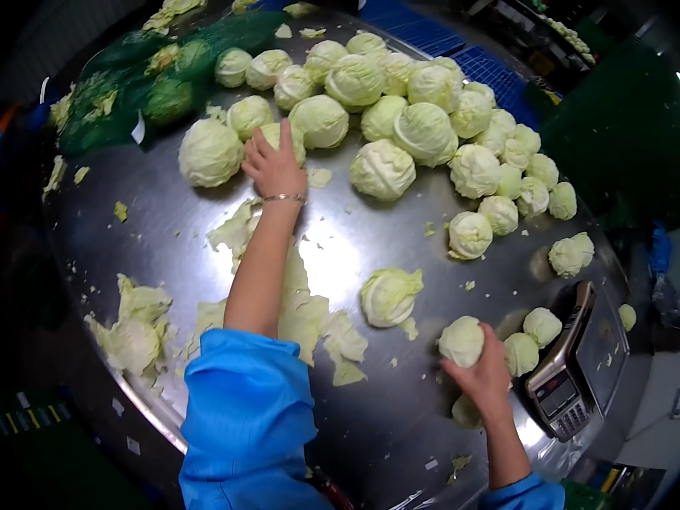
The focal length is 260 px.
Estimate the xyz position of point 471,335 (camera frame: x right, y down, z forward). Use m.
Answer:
(0.200, 0.126, 0.354)

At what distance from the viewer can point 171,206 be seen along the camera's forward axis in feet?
1.399

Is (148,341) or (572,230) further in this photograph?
(572,230)

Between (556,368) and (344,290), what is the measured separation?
19.67 inches

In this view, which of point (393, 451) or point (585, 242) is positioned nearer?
point (393, 451)

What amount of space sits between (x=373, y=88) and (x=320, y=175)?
0.625 feet

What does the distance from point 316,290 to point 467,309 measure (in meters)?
0.293

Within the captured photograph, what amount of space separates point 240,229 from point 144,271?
219 millimetres

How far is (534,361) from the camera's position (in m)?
0.374

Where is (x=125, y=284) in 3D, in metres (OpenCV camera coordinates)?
(-0.412, 0.058, 0.373)

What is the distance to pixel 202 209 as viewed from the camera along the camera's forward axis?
0.438 meters

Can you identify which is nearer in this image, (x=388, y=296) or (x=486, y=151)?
(x=388, y=296)

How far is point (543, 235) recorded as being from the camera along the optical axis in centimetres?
54.5

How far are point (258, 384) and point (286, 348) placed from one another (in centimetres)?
6.5

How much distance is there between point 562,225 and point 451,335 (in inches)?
22.11

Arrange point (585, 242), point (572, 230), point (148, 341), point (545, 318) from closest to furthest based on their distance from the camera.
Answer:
point (148, 341)
point (545, 318)
point (585, 242)
point (572, 230)

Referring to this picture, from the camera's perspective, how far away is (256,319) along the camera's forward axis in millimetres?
243

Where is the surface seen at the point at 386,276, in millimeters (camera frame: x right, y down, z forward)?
(68, 32, 380)

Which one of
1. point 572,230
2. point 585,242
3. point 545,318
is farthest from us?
point 572,230

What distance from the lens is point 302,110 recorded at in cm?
40.8

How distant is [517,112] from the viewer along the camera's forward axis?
1679 mm

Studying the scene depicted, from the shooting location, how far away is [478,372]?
315mm

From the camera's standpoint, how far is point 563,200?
48.6 cm
